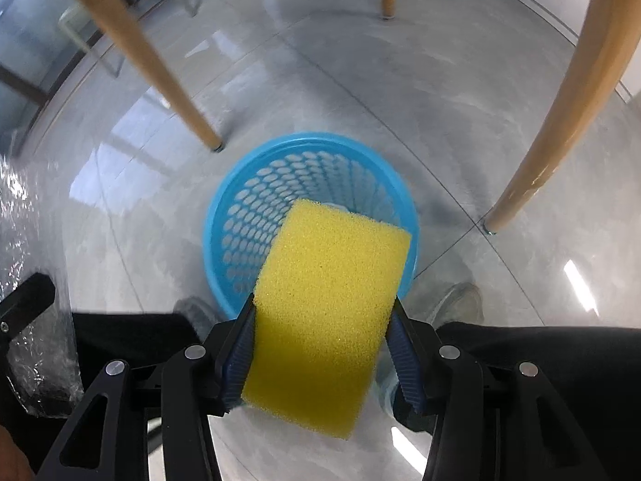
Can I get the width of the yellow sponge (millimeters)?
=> 52 mm
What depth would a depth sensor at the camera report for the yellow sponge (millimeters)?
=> 112 mm
